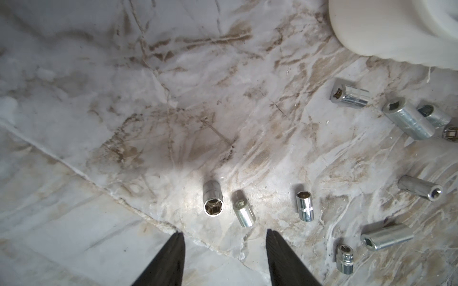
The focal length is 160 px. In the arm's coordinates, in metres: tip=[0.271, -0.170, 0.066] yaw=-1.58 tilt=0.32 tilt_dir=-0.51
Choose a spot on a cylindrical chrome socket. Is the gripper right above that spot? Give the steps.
Cylindrical chrome socket: at (408, 181)
Spot straight below the gripper: (220, 210)
Error right in the image: about 0.203 m
Error up in the image: about 0.003 m
Image right, in the arm's axes = (cos(yaw), sin(yaw)) = (cos(-1.58), sin(-1.58)) = (-0.009, -1.000)
Image up, in the arm's axes = (-sin(yaw), cos(yaw)) = (1.000, -0.009)
Move = error right * image right + error up * image up = 0.203 * (-0.009, -1.000) + 0.003 * (1.000, -0.009) = (0.001, -0.203) m
Target = tip + move = (0.271, -0.170) + (0.001, -0.203) = (0.272, -0.373) m
Distance to move = sqrt(0.001^2 + (-0.203)^2) = 0.203 m
Lined up (within 0.02 m)? 0.203 >= 0.02, so no
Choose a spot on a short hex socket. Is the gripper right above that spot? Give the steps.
Short hex socket: at (303, 196)
Spot straight below the gripper: (220, 210)
Error right in the image: about 0.084 m
Error up in the image: about -0.005 m (as if seen from straight overhead; perspective puts the point's pixel above the landing spot)
Image right, in the arm's axes = (cos(yaw), sin(yaw)) = (cos(-1.58), sin(-1.58)) = (-0.009, -1.000)
Image up, in the arm's axes = (-sin(yaw), cos(yaw)) = (1.000, -0.009)
Move = error right * image right + error up * image up = 0.084 * (-0.009, -1.000) + (-0.005) * (1.000, -0.009) = (-0.006, -0.084) m
Target = tip + move = (0.271, -0.170) + (-0.006, -0.084) = (0.265, -0.254) m
Distance to move = sqrt((-0.006)^2 + (-0.084)^2) = 0.084 m
Lined up (within 0.02 m)? 0.084 >= 0.02, so no
